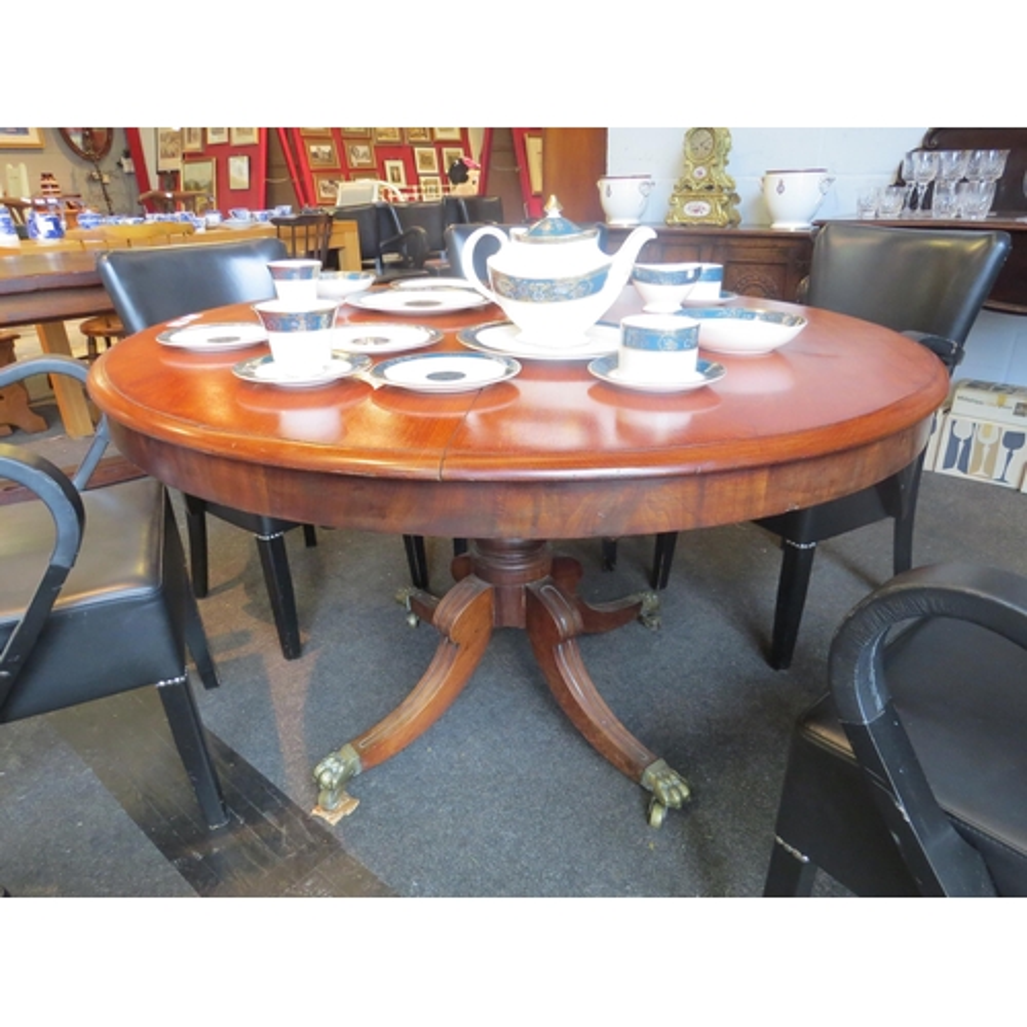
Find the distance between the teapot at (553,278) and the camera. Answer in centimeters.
106.4 centimeters
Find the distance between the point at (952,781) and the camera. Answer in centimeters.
81.7 centimeters
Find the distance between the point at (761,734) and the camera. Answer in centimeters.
147.2 centimeters
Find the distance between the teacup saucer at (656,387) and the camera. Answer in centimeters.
96.9 centimeters
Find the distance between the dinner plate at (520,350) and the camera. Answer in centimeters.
114.2 centimeters
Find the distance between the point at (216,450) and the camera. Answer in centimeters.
89.1 centimeters
